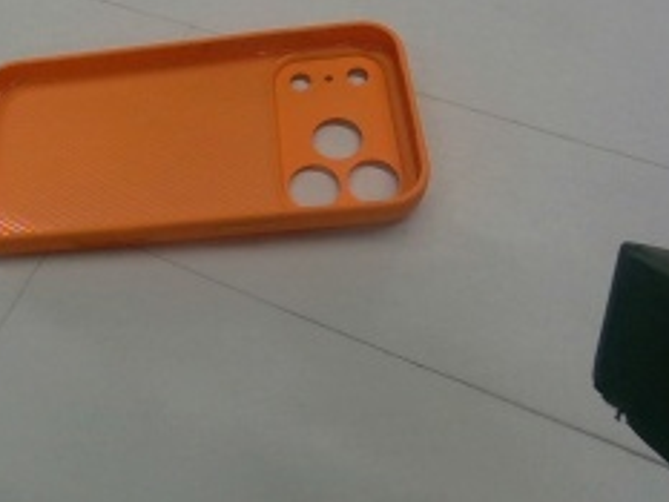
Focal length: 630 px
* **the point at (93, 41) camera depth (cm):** 23.2
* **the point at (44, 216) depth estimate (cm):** 19.9
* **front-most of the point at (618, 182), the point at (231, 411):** point at (231, 411)
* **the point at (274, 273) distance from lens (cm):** 19.8
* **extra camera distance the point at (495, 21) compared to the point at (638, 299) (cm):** 15.3
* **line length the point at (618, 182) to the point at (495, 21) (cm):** 7.6
